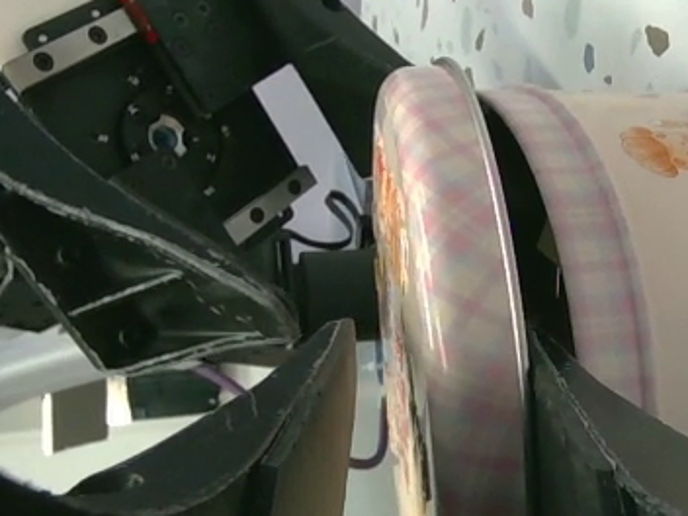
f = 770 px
Nearer to camera: the spot at pixel 454,153, or the spot at pixel 135,4?
spot at pixel 454,153
Tell me whether the spot at pixel 88,10 is closer to the camera than the spot at pixel 675,348. (yes/no)
No
Who's farther from the camera here, the spot at pixel 454,268 or the spot at pixel 333,313?
spot at pixel 333,313
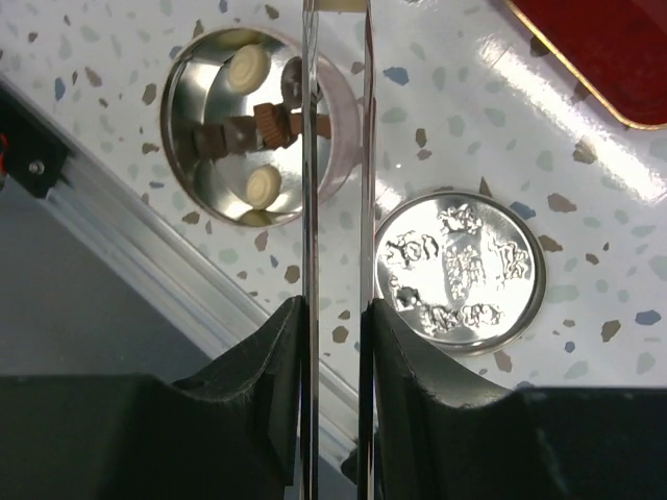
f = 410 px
Nearer to camera: the spot at pixel 178,399, or the spot at pixel 486,244?
spot at pixel 178,399
Tell me whether the spot at pixel 567,36 is closer to the camera than the spot at pixel 72,38. (yes/no)
Yes
